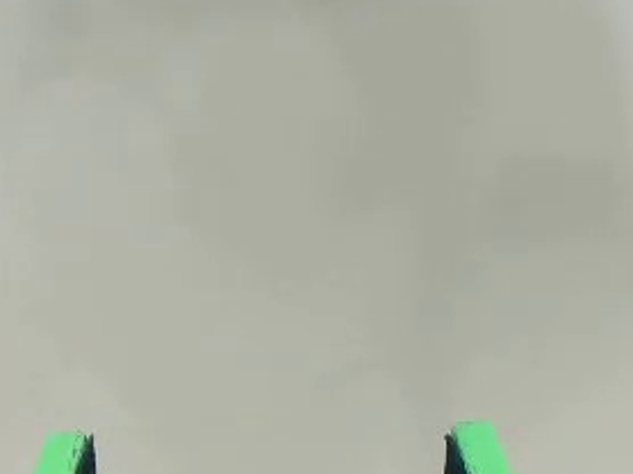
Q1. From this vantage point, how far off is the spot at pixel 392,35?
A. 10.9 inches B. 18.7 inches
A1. B

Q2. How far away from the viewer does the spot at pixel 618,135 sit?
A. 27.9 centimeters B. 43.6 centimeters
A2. B

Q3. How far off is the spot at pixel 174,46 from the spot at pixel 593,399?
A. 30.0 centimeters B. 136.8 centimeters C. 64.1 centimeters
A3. A

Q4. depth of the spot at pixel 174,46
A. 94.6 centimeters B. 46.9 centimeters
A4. B

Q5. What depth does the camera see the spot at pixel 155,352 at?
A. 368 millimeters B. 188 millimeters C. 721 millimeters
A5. A

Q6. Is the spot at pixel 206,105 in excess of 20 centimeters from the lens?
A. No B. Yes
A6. B

